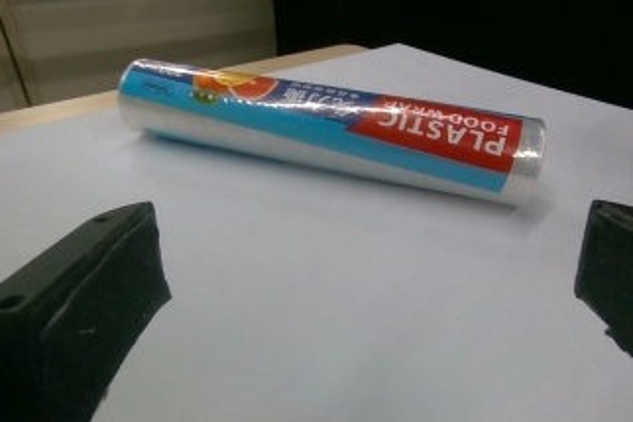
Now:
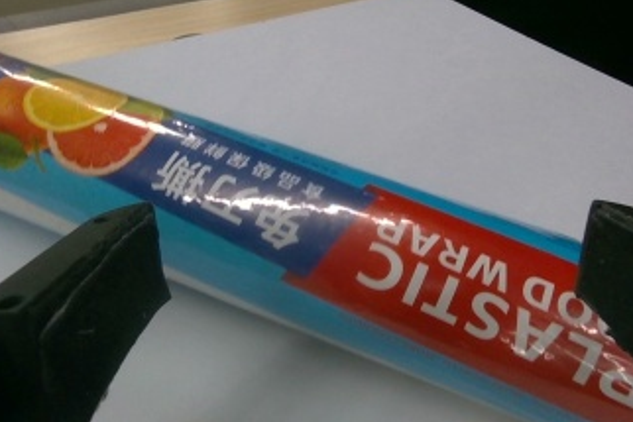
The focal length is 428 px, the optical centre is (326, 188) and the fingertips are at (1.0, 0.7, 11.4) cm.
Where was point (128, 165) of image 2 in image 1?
[269, 94]
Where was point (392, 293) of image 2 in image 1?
[393, 126]
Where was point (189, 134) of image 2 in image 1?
[293, 82]
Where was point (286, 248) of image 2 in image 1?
[345, 116]
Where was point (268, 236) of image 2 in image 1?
[337, 112]
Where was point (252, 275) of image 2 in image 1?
[331, 132]
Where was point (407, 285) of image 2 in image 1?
[400, 122]
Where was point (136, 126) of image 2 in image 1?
[268, 80]
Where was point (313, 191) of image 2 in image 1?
[354, 96]
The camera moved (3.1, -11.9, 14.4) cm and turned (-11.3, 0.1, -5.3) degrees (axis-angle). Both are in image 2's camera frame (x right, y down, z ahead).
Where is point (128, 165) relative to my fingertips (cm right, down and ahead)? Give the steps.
In image 1: (269, 94)
Lens distortion: small
Corrected for the turn = (269, 94) rotated by (11.3, -0.1, 5.3) degrees = (278, -5)
Shift in y = -5 - 165 = -170 px
Pixels from centre = -5 - 188 = -193 px
Depth = (focal length · move down - pixels from centre · move ahead) / shift = (428 · (-11.9) - (-193) · 14.4) / (-170) = (-5093.2 - (-2779.2)) / (-170) = -2314 / (-170) = 13.6 cm
Right of the camera = (x - centre x) · depth / focal length = (128 - 326) · 13.6 / 428 = -6.3 cm
Down from the camera = (y - centre y) · depth / focal length = (165 - 188) · 13.6 / 428 = -0.7 cm
From the fingertips = (right, down, depth) - fingertips = (-6.3, -0.7, 13.6) - (1.0, 0.7, 11.4) = (-7.3, -1.4, 2.2) cm
Would the fingertips close on that exact spot? no
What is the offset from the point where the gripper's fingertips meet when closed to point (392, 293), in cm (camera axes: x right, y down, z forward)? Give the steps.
In image 1: (393, 126)
Lens distortion: small
Corrected for the turn = (393, 126) rotated by (11.3, -0.1, 5.3) degrees = (405, 43)
Shift in y = 43 - 293 = -250 px
Pixels from centre = 43 - 188 = -145 px
Depth = (focal length · move down - pixels from centre · move ahead) / shift = (428 · (-11.9) - (-145) · 14.4) / (-250) = (-5093.2 - (-2088)) / (-250) = -3005.2 / (-250) = 12.0 cm
Right of the camera = (x - centre x) · depth / focal length = (392 - 326) · 12.0 / 428 = 1.9 cm
Down from the camera = (y - centre y) · depth / focal length = (293 - 188) · 12.0 / 428 = 2.9 cm
From the fingertips = (right, down, depth) - fingertips = (1.9, 2.9, 12.0) - (1.0, 0.7, 11.4) = (0.9, 2.2, 0.6) cm
Would the fingertips close on that exact spot? no
